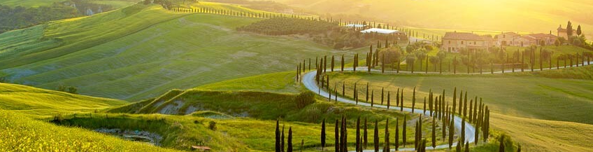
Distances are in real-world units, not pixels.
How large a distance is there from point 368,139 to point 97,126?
1254 inches

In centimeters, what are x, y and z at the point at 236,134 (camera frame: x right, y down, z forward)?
(-722, 712, 7839)

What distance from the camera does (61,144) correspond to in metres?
41.7

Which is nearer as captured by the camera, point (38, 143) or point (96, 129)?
point (38, 143)

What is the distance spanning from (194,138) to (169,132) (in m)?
5.18

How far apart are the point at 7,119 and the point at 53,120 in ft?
78.0

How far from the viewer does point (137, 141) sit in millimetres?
62658

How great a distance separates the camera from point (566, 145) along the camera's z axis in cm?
7759

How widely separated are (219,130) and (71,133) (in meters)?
29.3

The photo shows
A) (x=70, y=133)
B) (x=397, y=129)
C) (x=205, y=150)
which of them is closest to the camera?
(x=70, y=133)

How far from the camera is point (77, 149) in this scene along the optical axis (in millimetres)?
42324

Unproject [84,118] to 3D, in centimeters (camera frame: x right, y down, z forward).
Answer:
(-2450, 486, 7574)

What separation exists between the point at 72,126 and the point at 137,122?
689cm

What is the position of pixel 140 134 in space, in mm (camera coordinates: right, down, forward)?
(-16902, 6388, 70825)

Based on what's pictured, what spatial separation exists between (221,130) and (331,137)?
13561 mm

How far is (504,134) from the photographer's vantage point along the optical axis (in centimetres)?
7405

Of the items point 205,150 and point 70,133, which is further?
point 205,150

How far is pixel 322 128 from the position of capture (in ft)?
237

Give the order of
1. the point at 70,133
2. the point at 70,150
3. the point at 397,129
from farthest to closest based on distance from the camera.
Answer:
the point at 397,129, the point at 70,133, the point at 70,150

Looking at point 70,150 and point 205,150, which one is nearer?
point 70,150

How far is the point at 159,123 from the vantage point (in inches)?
2847

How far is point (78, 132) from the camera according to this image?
53734 mm

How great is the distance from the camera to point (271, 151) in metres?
70.8
